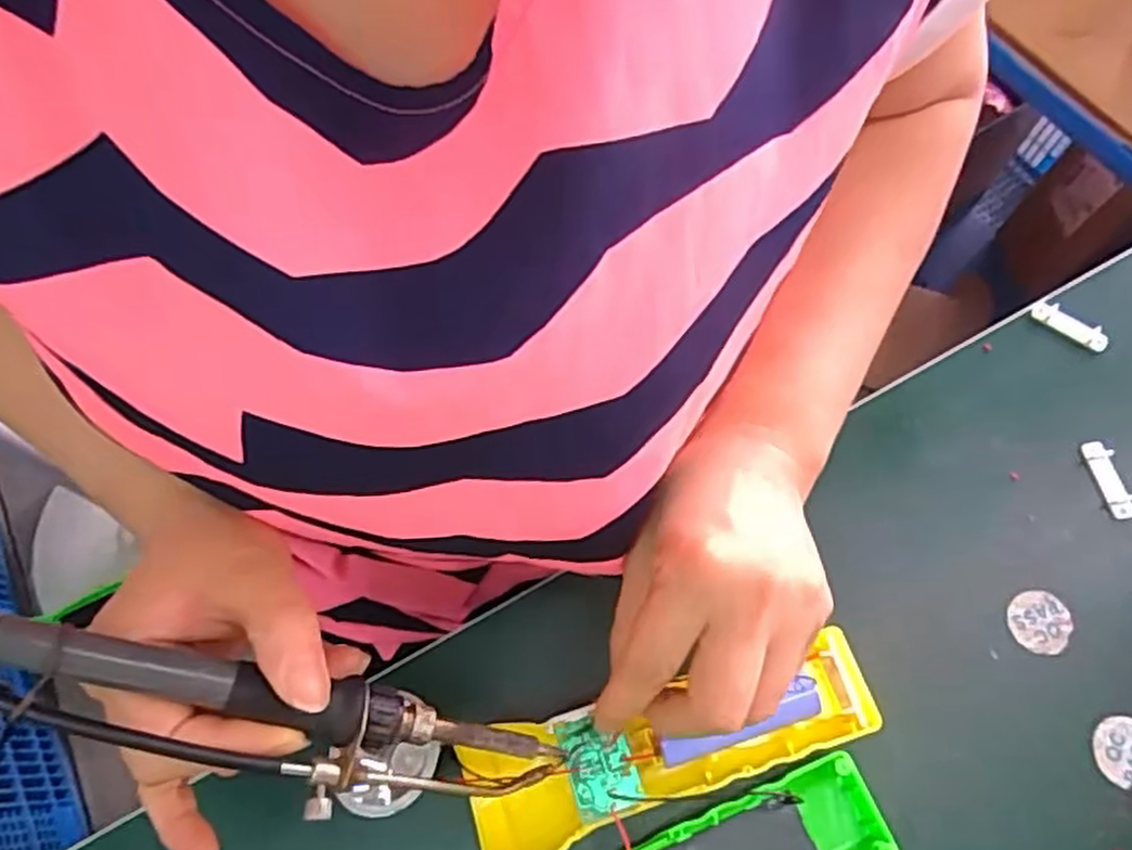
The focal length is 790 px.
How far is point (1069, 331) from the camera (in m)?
0.40
